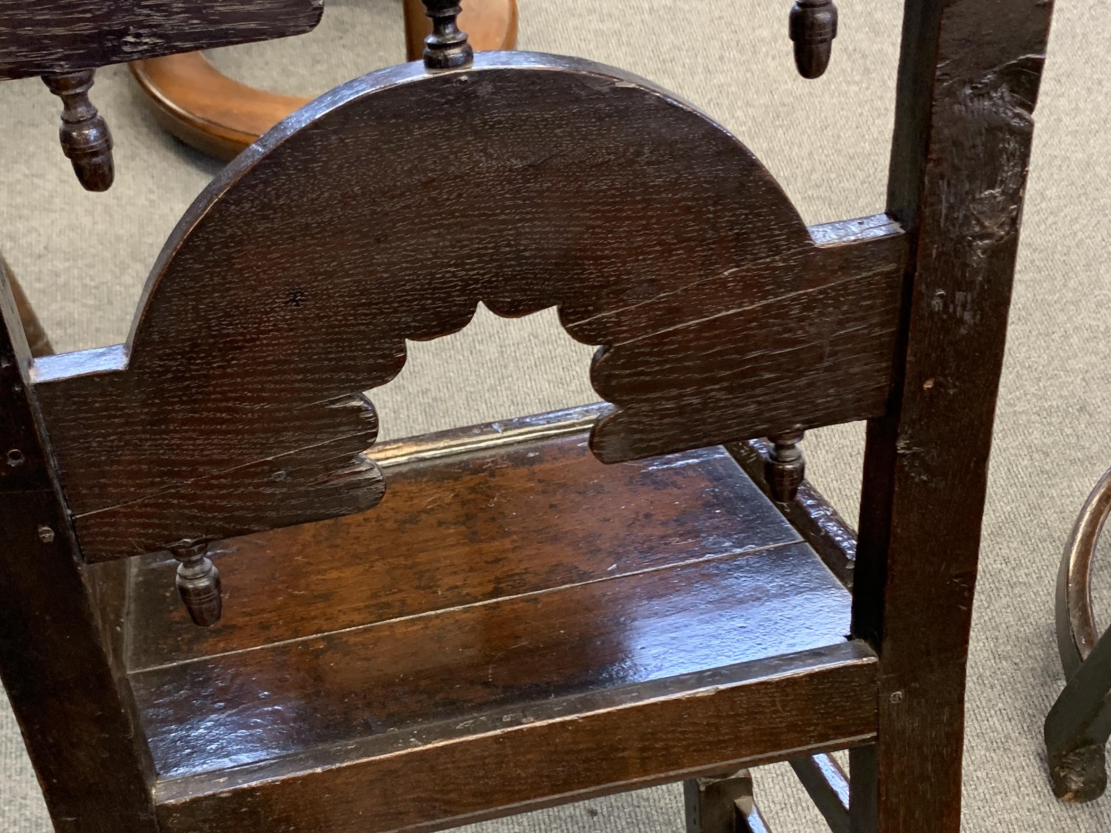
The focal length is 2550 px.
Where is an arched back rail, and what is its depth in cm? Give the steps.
Pixel: (425, 261)
Endpoints: (42, 383), (892, 222)
Span in the image = sqrt((892 - 42)**2 + (383 - 222)**2) = 865 px
Physical span ~ 38.0 cm
Depth = focal length * physical span / span in the image = 2550 * 38.0 / 865 = 112.0 cm
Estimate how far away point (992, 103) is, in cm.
110.7
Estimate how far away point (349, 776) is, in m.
1.287
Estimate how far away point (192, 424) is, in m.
1.132
